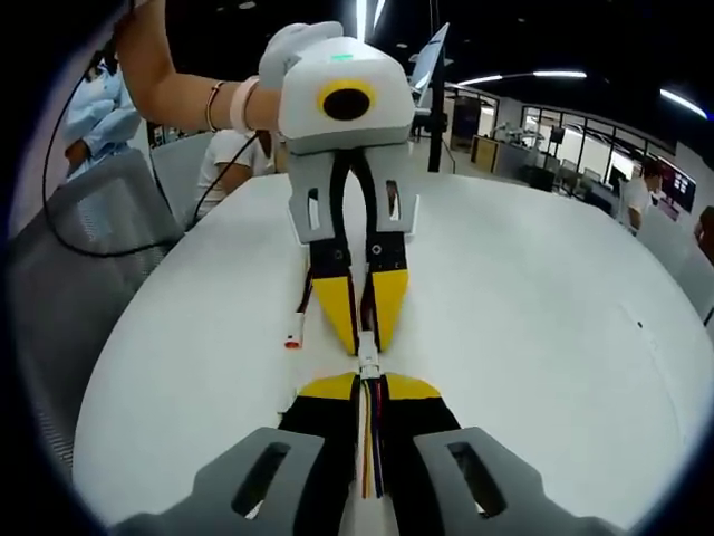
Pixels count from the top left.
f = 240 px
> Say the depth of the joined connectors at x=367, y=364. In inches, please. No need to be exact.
about 5 in
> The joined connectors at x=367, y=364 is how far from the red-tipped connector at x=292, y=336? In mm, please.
about 57 mm
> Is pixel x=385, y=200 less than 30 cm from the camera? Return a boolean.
true
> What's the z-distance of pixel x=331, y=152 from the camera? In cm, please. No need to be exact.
about 14 cm
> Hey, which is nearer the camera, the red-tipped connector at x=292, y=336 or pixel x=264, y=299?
the red-tipped connector at x=292, y=336
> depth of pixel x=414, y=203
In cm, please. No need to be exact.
about 14 cm
